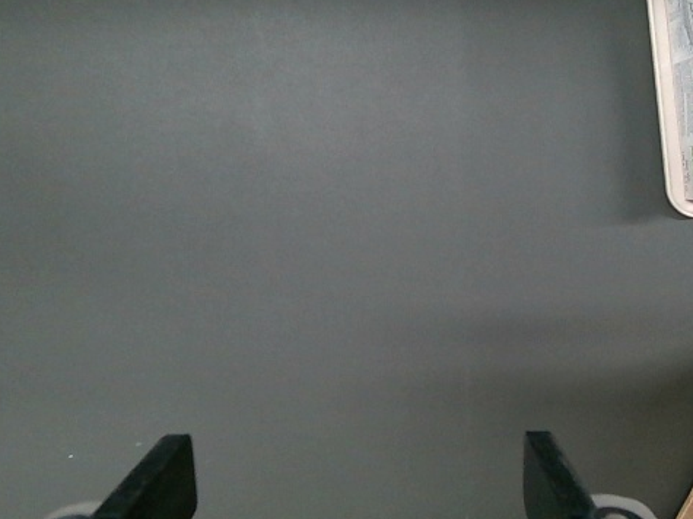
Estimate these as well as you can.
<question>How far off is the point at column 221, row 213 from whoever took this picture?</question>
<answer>Depth: 623 millimeters.</answer>
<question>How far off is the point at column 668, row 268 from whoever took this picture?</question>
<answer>Depth: 577 millimeters.</answer>
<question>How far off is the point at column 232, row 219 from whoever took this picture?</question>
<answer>Depth: 622 millimeters.</answer>
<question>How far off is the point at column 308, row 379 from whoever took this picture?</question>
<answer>Depth: 638 millimeters.</answer>
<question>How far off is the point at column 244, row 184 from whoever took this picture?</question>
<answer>Depth: 615 millimeters.</answer>
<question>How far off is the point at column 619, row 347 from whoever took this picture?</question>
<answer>Depth: 595 millimeters.</answer>
